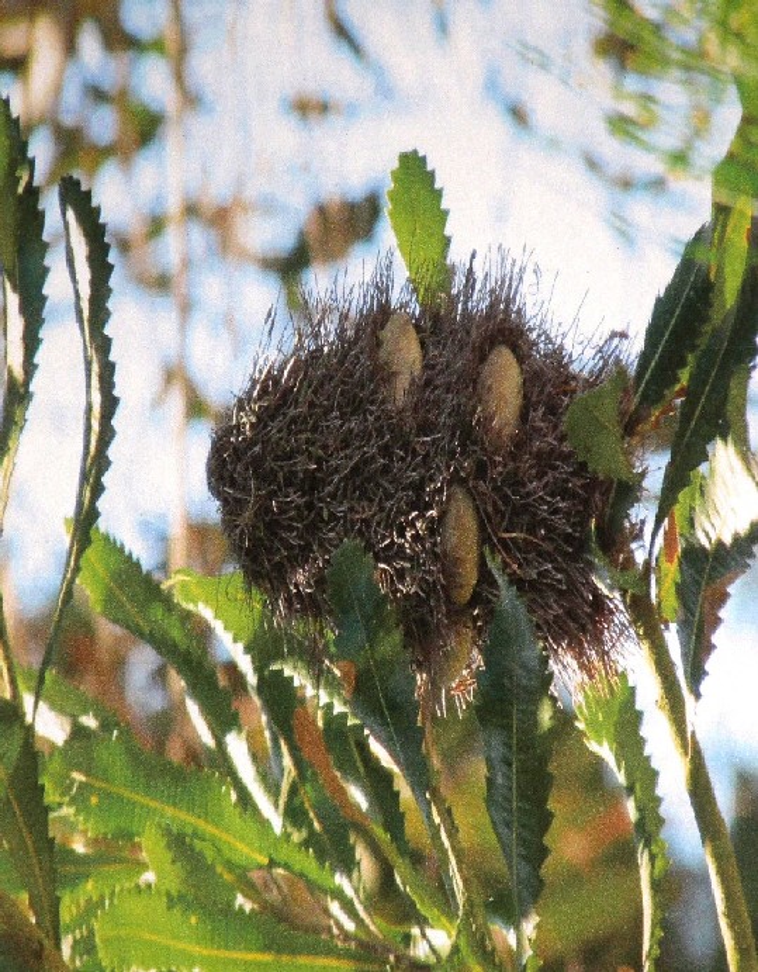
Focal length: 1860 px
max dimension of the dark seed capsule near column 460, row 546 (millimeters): 30
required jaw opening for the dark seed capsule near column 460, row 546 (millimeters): 9
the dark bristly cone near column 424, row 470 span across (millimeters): 94
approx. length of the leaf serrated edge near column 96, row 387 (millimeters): 128
